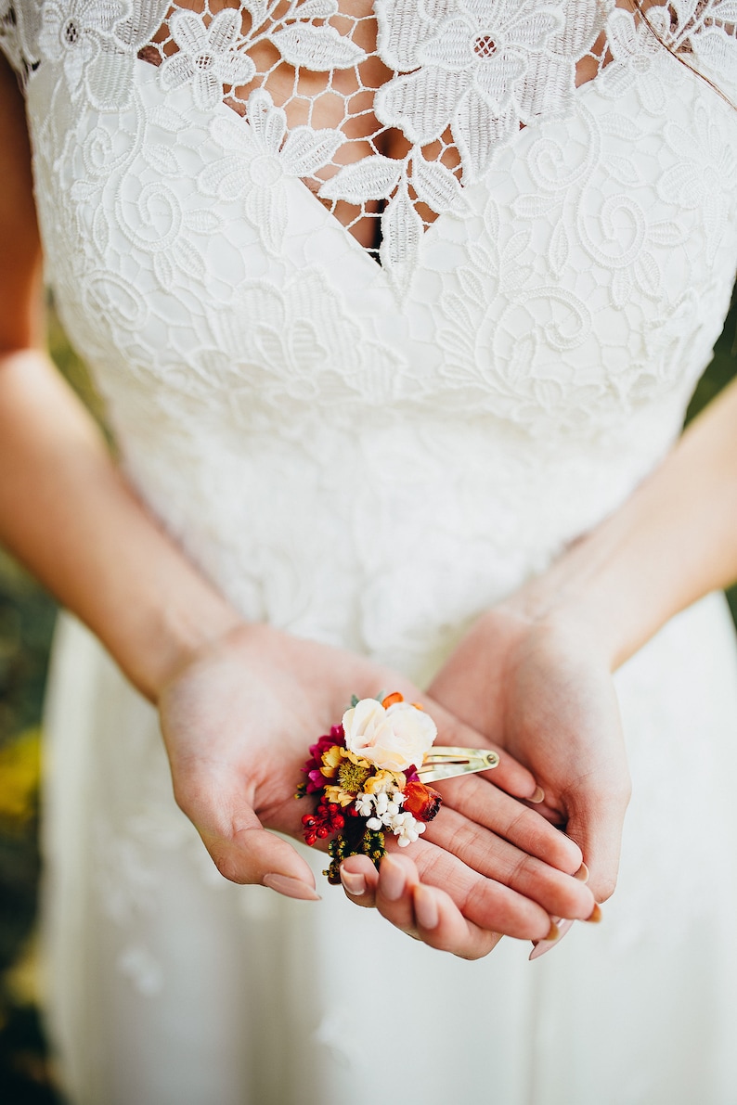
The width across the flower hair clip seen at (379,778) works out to 52 mm.
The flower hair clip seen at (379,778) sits 340 mm from the camera.
